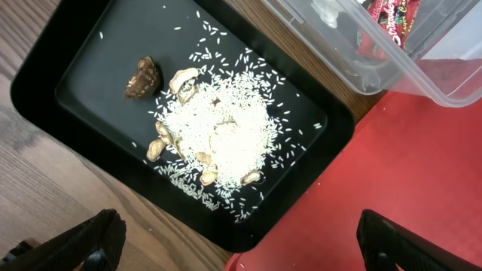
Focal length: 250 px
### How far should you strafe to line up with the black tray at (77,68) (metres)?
left by 0.164 m

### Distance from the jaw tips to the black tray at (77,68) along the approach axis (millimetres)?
about 178 mm

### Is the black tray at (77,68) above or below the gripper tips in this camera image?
above

